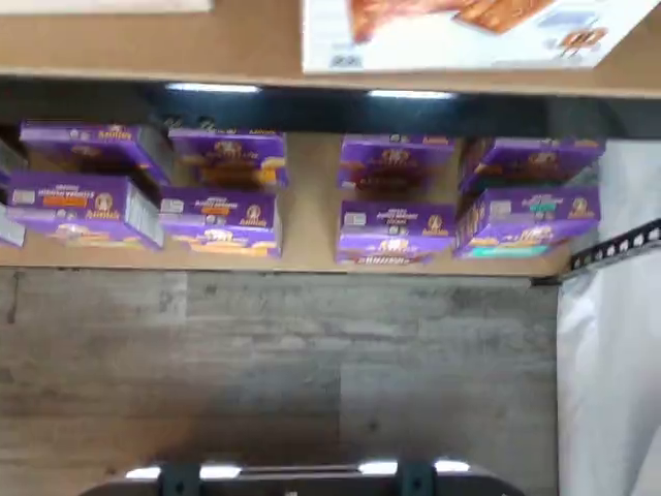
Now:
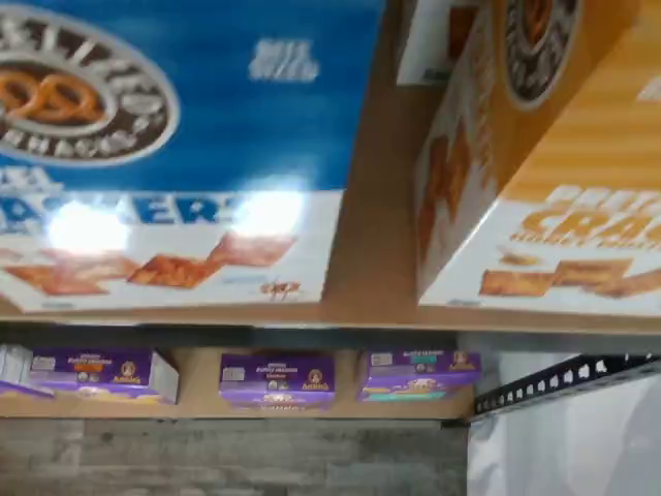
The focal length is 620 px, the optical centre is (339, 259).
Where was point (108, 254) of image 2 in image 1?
out of view
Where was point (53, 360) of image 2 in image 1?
[181, 203]
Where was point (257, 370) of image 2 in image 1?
[378, 216]
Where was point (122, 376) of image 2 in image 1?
[248, 219]
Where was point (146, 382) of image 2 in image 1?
[271, 225]
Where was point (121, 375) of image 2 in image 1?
[247, 218]
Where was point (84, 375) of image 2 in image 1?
[211, 218]
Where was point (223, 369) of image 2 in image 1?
[344, 214]
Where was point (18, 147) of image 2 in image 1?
out of view
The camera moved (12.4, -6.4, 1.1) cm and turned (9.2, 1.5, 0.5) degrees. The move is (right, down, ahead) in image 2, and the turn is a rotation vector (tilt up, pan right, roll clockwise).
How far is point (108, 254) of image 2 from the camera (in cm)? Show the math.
Match in image 1: out of view, so can't triangulate
Depth ≈ 22.5 cm
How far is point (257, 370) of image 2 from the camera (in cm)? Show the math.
Match in image 1: (378, 216)
Lens distortion: small
Without the rotation = (378, 216) rotated by (-9.2, -1.5, -0.5) degrees = (362, 316)
Parallax in x = 362 - 257 = 105 px
Pixels from centre = 362 - 339 = 23 px
Depth = (focal length * move right - pixels from centre * move ahead) / parallax = (620 * 12.4 - 23 * 1.1) / 105 = (7688 - 25.3) / 105 = 7662.7 / 105 = 73.0 cm
